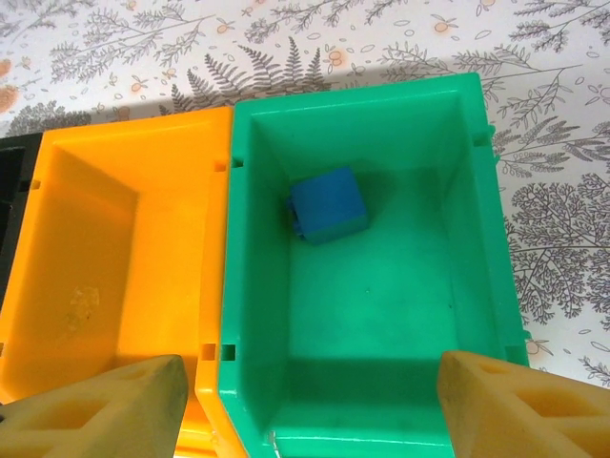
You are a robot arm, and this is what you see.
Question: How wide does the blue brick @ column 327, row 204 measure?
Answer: approx. 4.1 centimeters

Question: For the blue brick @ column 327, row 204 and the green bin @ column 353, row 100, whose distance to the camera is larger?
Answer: the blue brick

